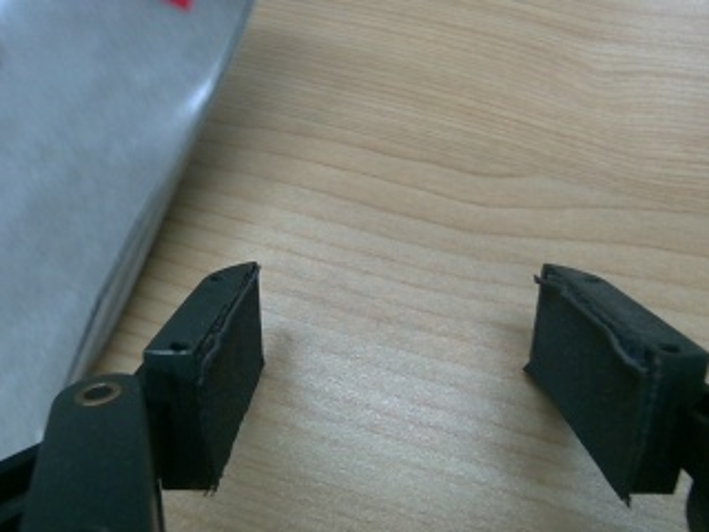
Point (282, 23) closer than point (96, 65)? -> Nope
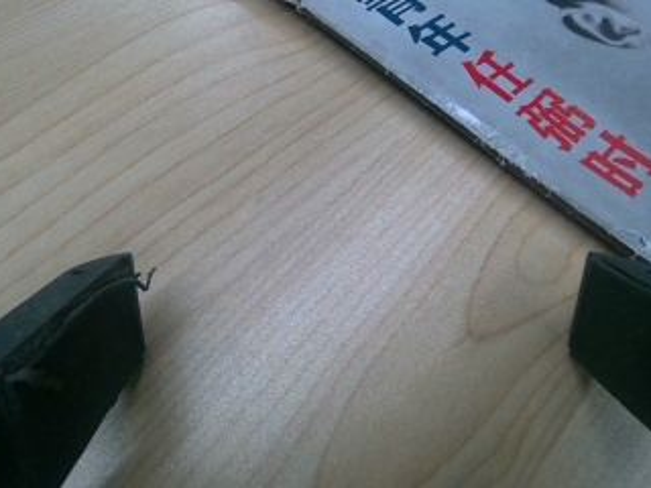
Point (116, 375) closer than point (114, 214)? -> Yep
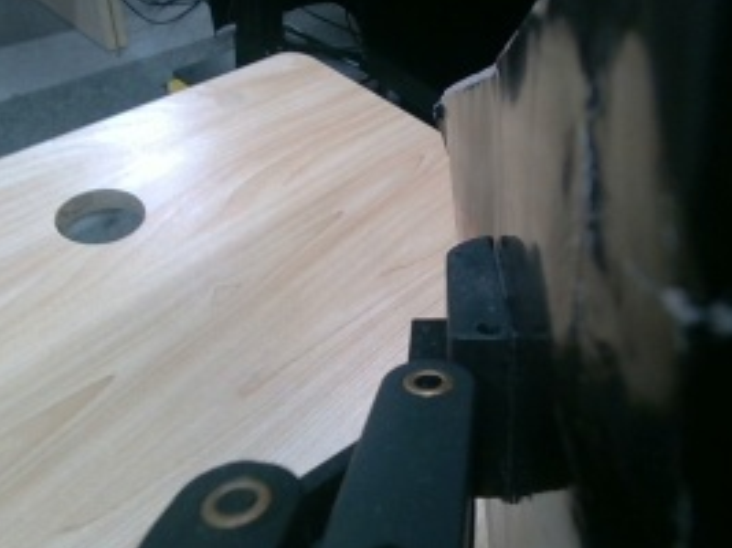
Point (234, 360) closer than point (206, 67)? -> Yep
